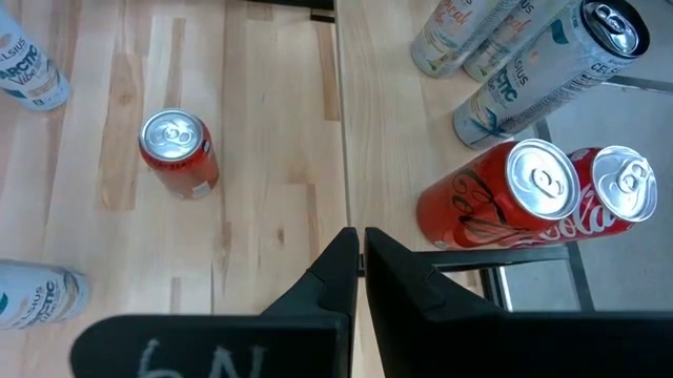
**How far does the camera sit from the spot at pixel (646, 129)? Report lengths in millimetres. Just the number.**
1876

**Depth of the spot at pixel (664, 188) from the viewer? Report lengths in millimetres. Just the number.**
1767

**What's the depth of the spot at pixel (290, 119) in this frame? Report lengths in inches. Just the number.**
19.0

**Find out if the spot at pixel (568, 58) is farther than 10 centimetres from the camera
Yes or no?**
Yes.

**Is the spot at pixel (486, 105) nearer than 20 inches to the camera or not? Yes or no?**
Yes.

